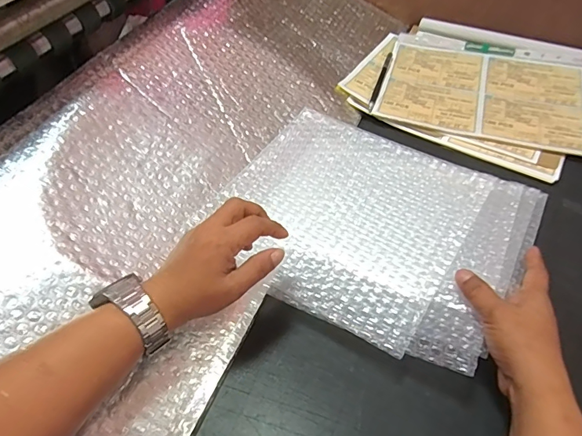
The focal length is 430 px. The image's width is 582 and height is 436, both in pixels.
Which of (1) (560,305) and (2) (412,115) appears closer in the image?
(1) (560,305)

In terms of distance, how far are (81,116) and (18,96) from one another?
78mm

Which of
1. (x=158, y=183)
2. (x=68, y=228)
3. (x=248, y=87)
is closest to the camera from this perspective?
(x=68, y=228)

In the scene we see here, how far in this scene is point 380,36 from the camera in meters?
0.756

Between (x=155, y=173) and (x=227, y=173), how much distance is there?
0.270 feet

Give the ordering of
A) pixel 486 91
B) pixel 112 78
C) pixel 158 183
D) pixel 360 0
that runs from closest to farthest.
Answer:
pixel 158 183 < pixel 112 78 < pixel 486 91 < pixel 360 0

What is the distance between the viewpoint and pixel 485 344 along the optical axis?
1.191 ft

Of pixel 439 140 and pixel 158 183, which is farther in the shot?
pixel 439 140

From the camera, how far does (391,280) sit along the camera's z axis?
41.4 centimetres

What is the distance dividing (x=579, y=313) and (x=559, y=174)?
199 millimetres

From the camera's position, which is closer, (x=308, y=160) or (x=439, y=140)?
(x=308, y=160)

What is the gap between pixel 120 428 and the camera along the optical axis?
1.132ft

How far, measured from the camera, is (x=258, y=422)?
366 mm

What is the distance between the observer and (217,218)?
37.2cm

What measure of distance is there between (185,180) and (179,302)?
185 mm

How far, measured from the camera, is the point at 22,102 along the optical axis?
491mm

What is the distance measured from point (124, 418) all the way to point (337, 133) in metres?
0.380

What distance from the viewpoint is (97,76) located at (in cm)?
51.5

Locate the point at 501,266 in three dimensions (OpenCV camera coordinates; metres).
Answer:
(0.199, 0.046, 0.407)

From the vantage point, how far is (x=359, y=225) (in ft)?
1.491

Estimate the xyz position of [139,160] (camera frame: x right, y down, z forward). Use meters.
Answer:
(-0.169, -0.064, 0.480)

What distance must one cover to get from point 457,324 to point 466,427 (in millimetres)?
82

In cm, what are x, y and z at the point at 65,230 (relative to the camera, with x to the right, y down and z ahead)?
(-21.2, 1.2, 40.5)
